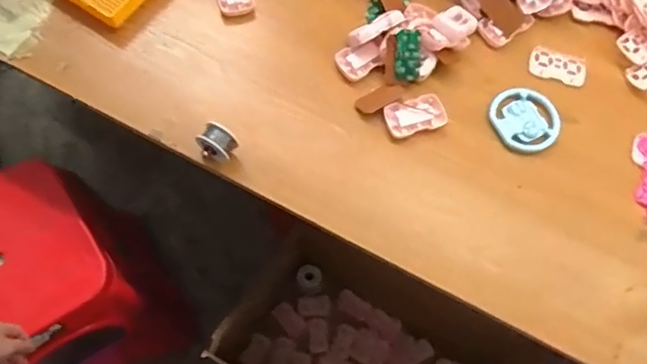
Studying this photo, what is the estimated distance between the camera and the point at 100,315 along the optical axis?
996 millimetres

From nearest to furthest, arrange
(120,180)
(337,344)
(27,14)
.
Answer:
(27,14) → (337,344) → (120,180)

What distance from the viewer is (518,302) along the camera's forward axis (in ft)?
2.476

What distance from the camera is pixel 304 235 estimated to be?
4.606 feet

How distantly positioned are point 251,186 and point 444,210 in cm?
27.6

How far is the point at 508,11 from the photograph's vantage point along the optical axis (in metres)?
0.895

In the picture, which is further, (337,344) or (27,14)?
(337,344)

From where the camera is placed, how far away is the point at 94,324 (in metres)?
0.999

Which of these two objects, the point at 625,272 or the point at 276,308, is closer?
the point at 625,272

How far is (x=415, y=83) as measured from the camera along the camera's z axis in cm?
84.8

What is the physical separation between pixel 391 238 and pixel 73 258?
0.564 m

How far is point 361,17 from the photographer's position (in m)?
0.904

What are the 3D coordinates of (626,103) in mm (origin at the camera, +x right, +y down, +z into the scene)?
(475, -123, 877)

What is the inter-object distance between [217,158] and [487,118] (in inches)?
15.89

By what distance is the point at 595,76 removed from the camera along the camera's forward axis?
88.7 cm

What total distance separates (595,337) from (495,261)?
157mm

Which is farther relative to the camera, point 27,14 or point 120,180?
point 120,180

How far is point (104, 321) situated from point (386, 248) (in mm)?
568

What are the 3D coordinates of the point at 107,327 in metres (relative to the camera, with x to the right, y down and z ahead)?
(-0.409, 0.274, 1.057)

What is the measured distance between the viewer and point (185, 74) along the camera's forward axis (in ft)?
2.834

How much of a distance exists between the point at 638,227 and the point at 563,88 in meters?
0.237

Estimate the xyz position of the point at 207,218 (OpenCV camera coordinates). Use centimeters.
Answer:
(-33.2, 10.6, 160.8)

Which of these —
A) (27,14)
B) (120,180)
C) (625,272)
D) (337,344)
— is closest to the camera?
(625,272)
